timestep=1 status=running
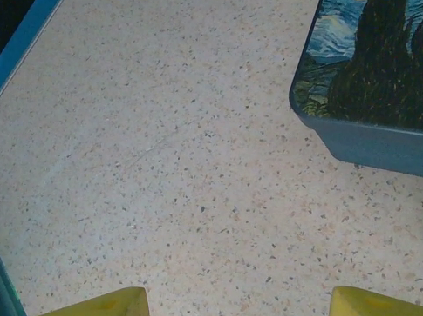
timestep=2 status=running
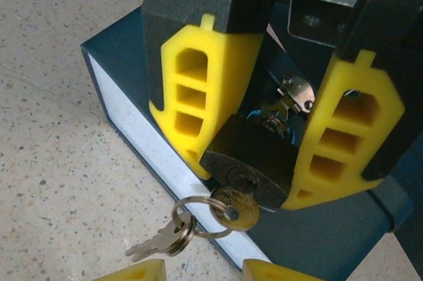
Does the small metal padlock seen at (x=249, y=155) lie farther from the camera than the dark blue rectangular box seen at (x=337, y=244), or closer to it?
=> closer
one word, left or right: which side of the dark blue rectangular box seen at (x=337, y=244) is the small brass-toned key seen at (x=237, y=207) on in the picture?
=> left
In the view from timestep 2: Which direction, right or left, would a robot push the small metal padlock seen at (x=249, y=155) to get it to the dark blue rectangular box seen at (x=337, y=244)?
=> right
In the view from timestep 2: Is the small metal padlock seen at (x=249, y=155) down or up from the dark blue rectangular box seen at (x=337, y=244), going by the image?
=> up
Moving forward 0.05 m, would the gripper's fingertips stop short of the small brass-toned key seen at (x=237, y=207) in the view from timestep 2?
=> no
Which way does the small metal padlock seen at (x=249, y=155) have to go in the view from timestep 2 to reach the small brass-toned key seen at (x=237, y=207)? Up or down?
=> down
